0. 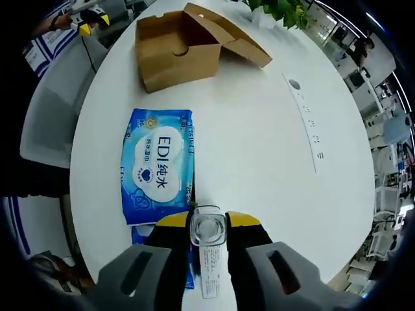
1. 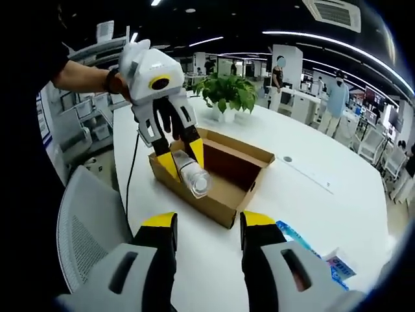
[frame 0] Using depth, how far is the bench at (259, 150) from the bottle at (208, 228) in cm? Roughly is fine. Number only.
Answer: 19
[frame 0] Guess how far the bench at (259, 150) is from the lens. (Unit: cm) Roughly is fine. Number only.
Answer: 24
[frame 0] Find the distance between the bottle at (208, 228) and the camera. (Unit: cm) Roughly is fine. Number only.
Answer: 9
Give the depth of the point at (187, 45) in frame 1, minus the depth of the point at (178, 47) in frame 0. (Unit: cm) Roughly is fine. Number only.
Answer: 426
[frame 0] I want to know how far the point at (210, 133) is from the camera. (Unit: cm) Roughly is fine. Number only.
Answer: 24
